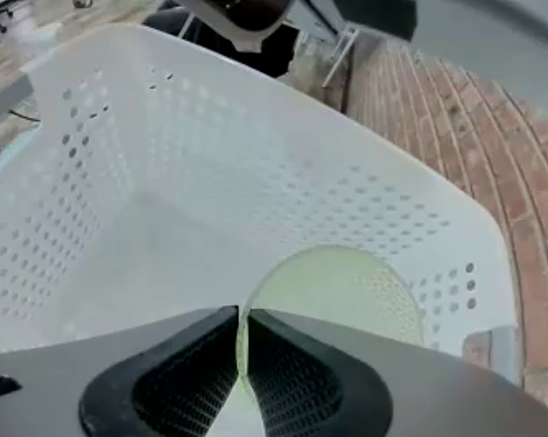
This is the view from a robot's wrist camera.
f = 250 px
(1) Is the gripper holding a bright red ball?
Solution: No, it is holding a pale green, round, thin-looking object.
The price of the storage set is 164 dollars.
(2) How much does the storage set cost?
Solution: The storage set costs 164 dollars.
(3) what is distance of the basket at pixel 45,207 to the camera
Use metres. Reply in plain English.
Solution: The camera is 0.153m from the basket at pixel 45,207.
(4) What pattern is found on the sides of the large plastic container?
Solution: Its sides have rows of small round holes.
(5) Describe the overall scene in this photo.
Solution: A gripper with two dark, textured fingertips is holding the edge of a pale green, round, translucent object. Beneath it is a large white plastic basket with perforated sides. A reddish brick surface shows on the right, with some dark items and clutter near the top.
